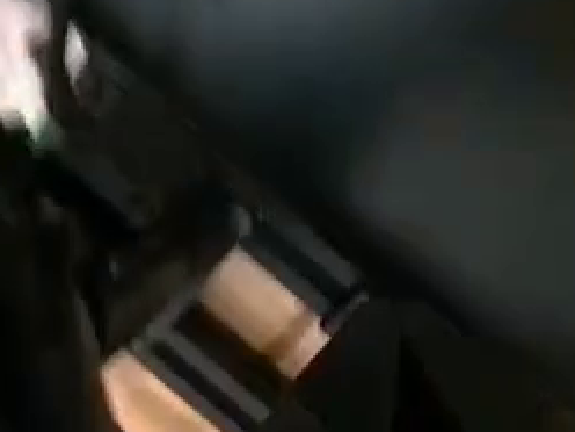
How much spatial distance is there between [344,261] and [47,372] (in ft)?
0.438

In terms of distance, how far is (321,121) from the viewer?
0.749 ft

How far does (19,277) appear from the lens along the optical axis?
0.379 ft

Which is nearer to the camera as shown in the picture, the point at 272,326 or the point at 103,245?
the point at 103,245

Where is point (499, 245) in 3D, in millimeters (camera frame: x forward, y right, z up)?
(229, 66, -9)

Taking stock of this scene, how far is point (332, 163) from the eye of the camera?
0.232m

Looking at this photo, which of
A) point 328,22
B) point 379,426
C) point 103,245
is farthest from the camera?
point 328,22

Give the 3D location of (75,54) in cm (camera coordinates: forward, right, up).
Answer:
(23.1, -6.4, 4.9)

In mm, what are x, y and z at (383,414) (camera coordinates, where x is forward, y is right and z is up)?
(70, 9, -19)

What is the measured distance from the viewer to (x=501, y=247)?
229mm

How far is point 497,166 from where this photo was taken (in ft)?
0.722

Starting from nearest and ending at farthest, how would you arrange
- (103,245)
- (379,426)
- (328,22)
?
1. (379,426)
2. (103,245)
3. (328,22)

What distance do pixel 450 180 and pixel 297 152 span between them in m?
0.048

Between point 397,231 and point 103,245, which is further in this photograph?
point 397,231

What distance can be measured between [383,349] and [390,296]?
0.526ft

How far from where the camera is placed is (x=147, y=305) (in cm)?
19.4

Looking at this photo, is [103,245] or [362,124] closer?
[103,245]

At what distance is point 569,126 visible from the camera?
0.693 ft

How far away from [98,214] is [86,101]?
59 millimetres

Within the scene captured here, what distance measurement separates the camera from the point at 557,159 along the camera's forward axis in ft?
0.706

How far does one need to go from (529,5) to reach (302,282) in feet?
0.356

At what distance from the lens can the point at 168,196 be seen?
20.0 centimetres

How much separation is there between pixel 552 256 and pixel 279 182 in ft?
0.287
